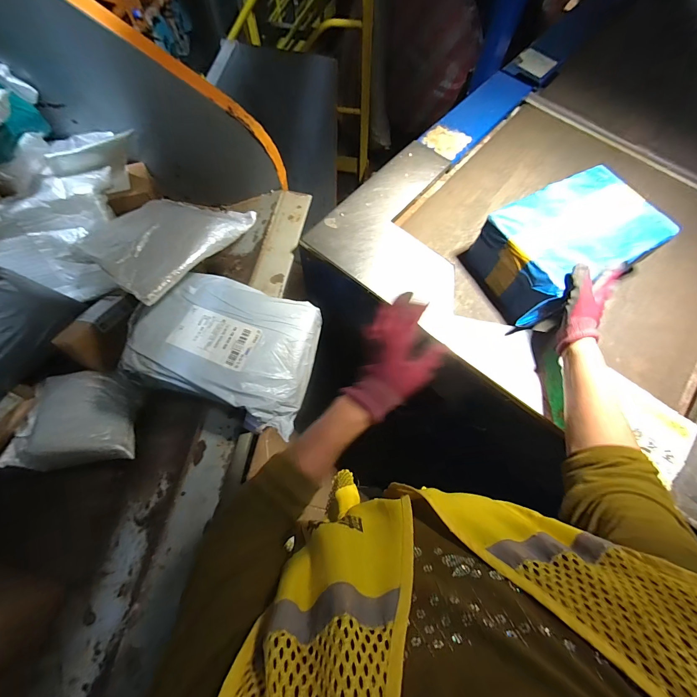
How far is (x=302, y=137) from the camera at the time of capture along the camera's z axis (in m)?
1.390

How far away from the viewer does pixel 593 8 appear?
114.0 cm

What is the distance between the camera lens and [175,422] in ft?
1.843

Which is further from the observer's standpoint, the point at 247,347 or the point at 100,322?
the point at 100,322

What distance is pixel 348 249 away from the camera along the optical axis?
24.56 inches

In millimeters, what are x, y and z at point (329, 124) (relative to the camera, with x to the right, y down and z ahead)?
(-84, -967, 1395)

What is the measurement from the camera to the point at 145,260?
20.19 inches

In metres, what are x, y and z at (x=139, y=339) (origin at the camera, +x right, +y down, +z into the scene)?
(-0.311, -0.014, 0.481)

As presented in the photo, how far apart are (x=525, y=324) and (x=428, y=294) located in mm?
176

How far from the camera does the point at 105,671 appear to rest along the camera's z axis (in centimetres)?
41.9

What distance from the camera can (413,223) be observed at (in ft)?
2.314

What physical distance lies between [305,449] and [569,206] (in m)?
0.613

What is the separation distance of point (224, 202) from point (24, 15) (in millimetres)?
404

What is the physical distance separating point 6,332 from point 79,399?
147 mm

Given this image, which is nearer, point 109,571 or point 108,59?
point 109,571

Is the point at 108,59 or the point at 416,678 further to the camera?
the point at 108,59

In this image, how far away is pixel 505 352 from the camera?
23.00 inches

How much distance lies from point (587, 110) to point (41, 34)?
1311mm

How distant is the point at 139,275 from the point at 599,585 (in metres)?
0.629

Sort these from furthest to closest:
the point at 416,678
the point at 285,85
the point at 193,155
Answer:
the point at 285,85 > the point at 193,155 > the point at 416,678

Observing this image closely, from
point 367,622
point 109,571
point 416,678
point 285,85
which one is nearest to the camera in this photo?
point 416,678

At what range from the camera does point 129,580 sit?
18.27 inches

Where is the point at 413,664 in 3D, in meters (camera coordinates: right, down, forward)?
(0.038, 0.185, 0.189)
